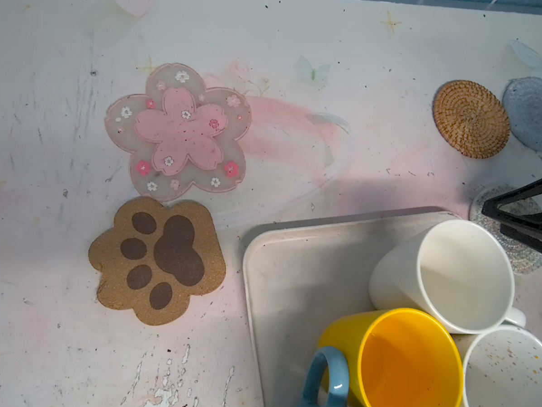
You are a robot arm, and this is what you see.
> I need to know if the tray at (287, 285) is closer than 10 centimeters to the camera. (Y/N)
N
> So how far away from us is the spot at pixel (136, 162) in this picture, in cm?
Around 32.2 centimeters.
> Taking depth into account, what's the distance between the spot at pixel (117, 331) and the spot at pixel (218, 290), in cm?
About 9.6 centimeters, straight-line.
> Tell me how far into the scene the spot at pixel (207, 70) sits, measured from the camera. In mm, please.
I'd estimate 378 millimeters.
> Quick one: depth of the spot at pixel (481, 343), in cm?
That's 26.4 centimeters.
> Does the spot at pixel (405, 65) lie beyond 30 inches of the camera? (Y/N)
N
